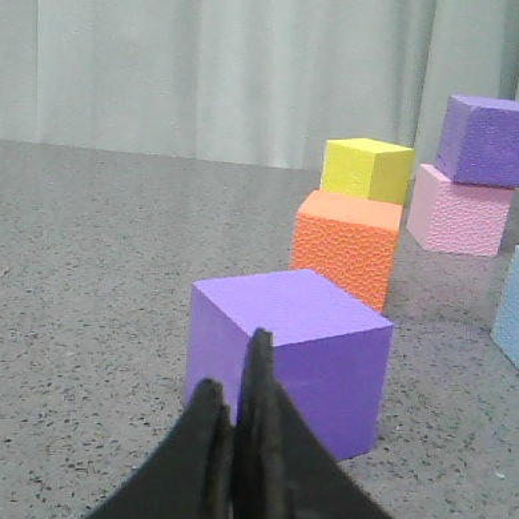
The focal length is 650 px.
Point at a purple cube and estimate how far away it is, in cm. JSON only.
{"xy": [332, 341], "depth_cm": 23.8}
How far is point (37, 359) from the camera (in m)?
0.314
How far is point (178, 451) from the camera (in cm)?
9.2
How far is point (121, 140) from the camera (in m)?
0.764
